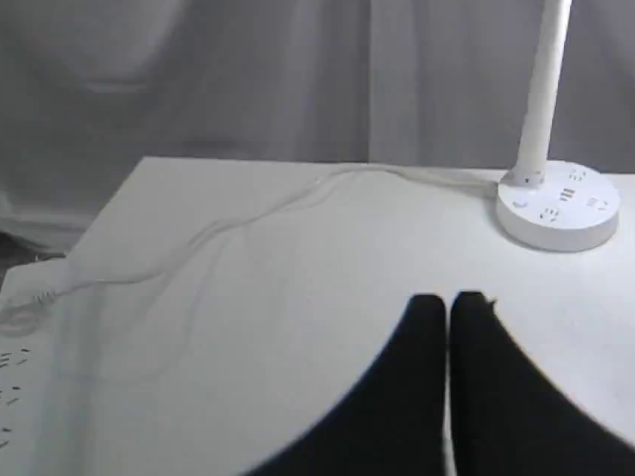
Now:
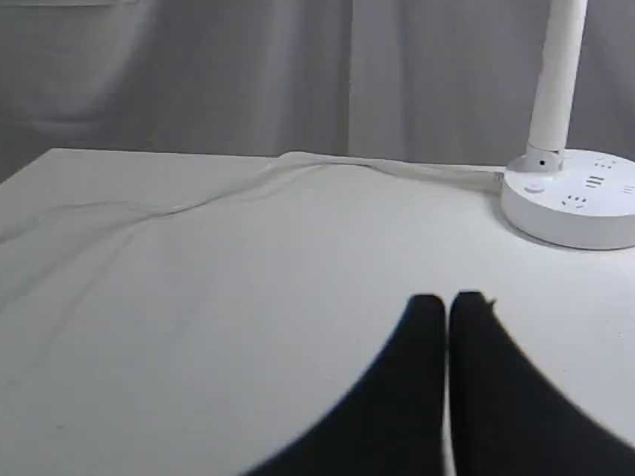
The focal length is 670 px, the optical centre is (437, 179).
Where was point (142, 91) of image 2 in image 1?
[181, 56]
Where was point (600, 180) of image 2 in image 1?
[571, 192]
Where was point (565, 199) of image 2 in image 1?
[543, 212]
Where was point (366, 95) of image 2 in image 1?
[383, 60]
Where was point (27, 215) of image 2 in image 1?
[142, 223]
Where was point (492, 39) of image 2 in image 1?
[497, 11]
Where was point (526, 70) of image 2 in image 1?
[528, 38]
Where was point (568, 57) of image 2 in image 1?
[547, 108]
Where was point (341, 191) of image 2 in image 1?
[373, 197]
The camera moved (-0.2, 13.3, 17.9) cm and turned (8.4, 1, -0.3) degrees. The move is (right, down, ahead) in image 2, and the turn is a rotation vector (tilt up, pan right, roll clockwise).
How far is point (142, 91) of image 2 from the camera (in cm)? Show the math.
Match in image 1: (181, 56)
Lens distortion: small
Corrected for the turn = (181, 56) rotated by (-8.4, -1, 0.3) degrees = (172, 154)
Disparity in y = 154 - 91 = 63 px
Pixels from centre = 154 - 179 = -25 px
Depth = (focal length · move down - pixels from centre · move ahead) / disparity = (670 · 13.3 - (-25) · 17.9) / 63 = (8911 - (-447.5)) / 63 = 9358.5 / 63 = 148.5 cm
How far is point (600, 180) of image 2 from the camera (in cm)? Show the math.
Match in image 1: (571, 192)
Lens distortion: small
Corrected for the turn = (571, 192) rotated by (-8.4, -1, 0.3) degrees = (560, 292)
Disparity in y = 292 - 180 = 112 px
Pixels from centre = 292 - 179 = 113 px
Depth = (focal length · move down - pixels from centre · move ahead) / disparity = (670 · 13.3 - 113 · 17.9) / 112 = (8911 - 2022.7) / 112 = 6888.3 / 112 = 61.5 cm
